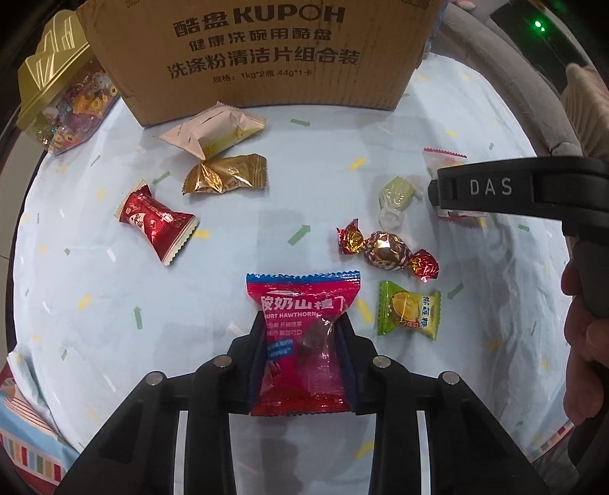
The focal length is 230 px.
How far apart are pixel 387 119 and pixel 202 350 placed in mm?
220

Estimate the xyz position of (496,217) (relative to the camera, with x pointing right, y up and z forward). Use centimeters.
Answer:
(16.7, 3.5, 14.6)

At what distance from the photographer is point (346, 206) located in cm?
14.3

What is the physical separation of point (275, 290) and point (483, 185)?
0.10m

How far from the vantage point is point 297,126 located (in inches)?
6.21

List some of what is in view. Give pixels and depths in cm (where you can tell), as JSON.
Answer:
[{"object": "green durian candy", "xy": [409, 308], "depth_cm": 11.5}, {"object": "gold-lidded candy jar", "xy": [61, 95]}, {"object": "red-gold twist candy", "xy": [386, 249], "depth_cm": 12.0}, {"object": "red packet", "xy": [156, 221], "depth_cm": 12.0}, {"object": "pink yogurt hawthorn packet", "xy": [302, 335], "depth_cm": 10.1}, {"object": "pale green candy", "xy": [398, 194], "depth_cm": 13.9}]

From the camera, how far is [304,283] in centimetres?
11.4

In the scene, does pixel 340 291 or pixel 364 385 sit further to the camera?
pixel 340 291

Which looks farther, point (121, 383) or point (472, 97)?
point (472, 97)

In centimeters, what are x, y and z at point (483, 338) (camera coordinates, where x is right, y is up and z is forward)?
(13.1, -5.8, 12.4)

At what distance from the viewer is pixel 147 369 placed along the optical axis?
114 millimetres

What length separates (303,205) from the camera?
142 millimetres

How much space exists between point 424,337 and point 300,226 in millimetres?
104

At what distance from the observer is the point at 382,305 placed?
0.412 ft

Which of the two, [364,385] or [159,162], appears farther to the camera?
[159,162]

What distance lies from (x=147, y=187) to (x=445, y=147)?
241 mm

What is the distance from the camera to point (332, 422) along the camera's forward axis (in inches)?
4.41

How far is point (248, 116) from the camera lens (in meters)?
0.14
